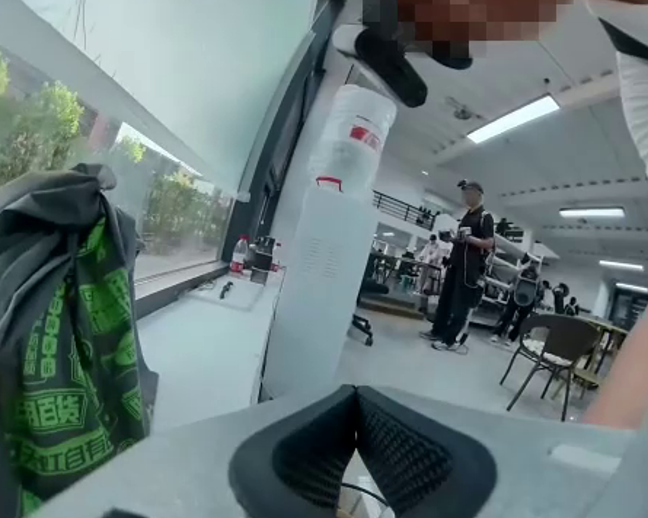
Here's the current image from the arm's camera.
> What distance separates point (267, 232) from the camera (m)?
2.082 m
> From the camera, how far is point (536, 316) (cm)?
96.8 cm
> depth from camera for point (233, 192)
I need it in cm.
112.9 cm
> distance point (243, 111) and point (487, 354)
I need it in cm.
309.5 cm
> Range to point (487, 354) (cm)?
200.6 cm
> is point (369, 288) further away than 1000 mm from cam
Yep
